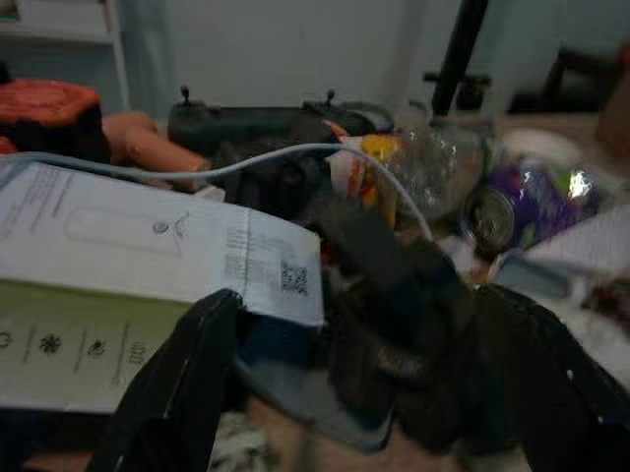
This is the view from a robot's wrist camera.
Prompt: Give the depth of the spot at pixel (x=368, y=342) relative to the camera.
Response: It's 186 millimeters away.

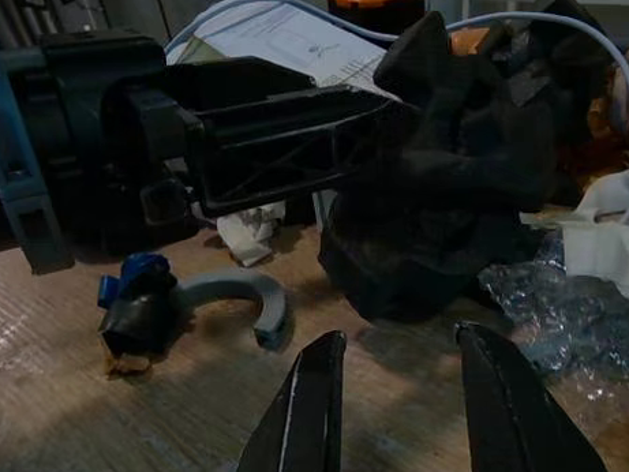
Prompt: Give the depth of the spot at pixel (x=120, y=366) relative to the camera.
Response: It's 220 millimeters away.

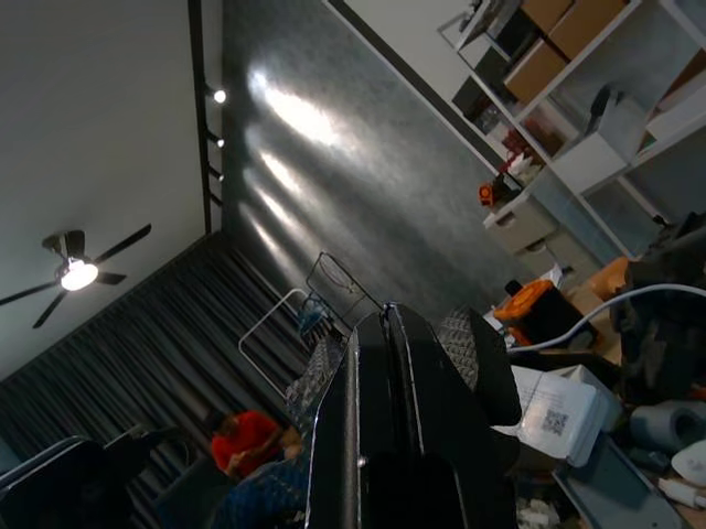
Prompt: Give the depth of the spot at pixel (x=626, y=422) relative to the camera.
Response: It's 296 millimeters away.

